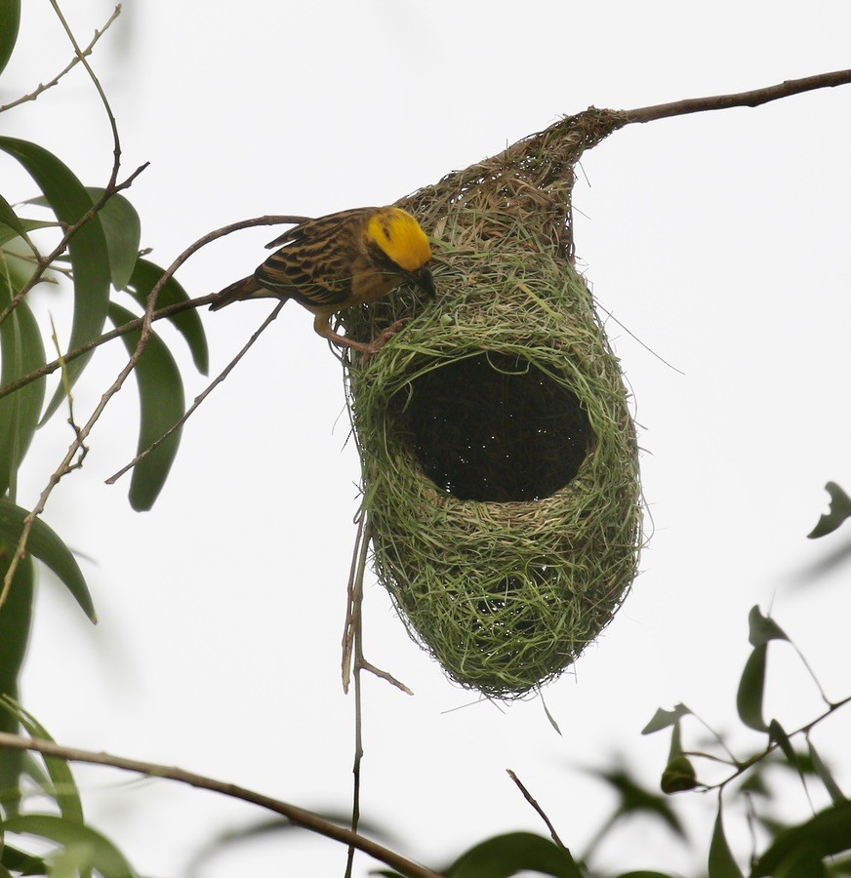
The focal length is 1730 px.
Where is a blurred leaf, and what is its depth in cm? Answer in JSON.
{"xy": [152, 412], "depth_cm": 97.0}
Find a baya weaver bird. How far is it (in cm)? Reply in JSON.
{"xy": [341, 267], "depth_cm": 95.2}
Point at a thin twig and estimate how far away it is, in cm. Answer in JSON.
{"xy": [198, 397], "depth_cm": 88.6}
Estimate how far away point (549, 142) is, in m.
0.994
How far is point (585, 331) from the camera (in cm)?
97.9
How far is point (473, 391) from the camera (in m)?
1.049
